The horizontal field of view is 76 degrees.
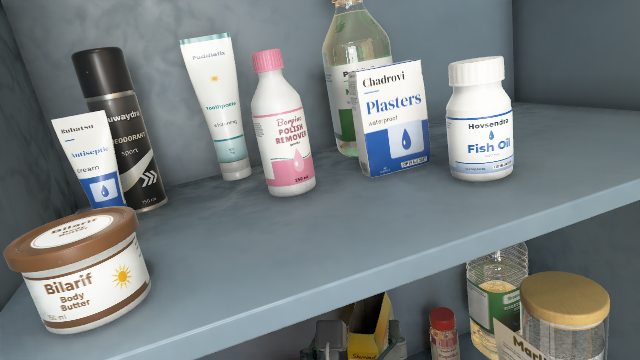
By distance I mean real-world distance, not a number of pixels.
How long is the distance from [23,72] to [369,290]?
0.426m

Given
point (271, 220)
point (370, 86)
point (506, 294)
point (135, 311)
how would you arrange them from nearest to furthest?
point (135, 311), point (271, 220), point (370, 86), point (506, 294)

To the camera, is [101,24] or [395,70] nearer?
[395,70]

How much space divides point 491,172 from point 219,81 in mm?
305

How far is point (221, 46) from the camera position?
46.1 cm

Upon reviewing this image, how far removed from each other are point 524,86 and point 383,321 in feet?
1.357

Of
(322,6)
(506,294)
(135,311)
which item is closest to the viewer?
(135,311)

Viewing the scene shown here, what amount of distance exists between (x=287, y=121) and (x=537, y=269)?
561mm

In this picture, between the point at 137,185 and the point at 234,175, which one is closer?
the point at 137,185

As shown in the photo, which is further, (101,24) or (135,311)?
(101,24)

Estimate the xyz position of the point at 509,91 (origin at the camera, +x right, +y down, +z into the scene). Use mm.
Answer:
(300, -140, 645)

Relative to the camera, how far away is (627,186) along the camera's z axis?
297 mm

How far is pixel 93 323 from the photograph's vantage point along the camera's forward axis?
0.230 meters

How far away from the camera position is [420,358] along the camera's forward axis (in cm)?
69.7

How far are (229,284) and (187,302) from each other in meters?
0.026

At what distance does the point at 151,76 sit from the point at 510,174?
40.0 centimetres

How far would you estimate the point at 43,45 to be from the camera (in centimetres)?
43.6

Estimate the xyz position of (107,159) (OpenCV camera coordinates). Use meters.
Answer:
(-0.176, -0.017, 0.337)

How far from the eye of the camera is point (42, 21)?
43.1 cm

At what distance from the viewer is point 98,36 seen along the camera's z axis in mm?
450

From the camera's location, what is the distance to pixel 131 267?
245 mm

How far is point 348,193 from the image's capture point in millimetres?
375

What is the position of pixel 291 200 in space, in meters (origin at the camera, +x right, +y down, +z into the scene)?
(-0.027, 0.019, 0.384)
